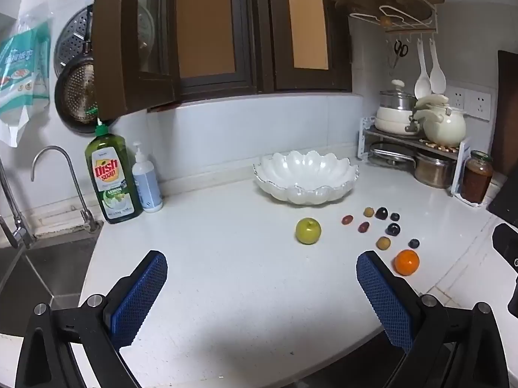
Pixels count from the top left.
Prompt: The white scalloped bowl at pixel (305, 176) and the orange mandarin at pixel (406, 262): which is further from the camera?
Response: the white scalloped bowl

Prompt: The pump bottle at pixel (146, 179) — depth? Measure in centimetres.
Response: 52.0 cm

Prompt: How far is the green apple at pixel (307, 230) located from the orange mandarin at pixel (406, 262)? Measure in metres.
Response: 0.186 m

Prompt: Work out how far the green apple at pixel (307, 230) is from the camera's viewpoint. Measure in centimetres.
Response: 40.2 cm

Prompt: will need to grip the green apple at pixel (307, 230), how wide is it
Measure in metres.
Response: 0.048 m

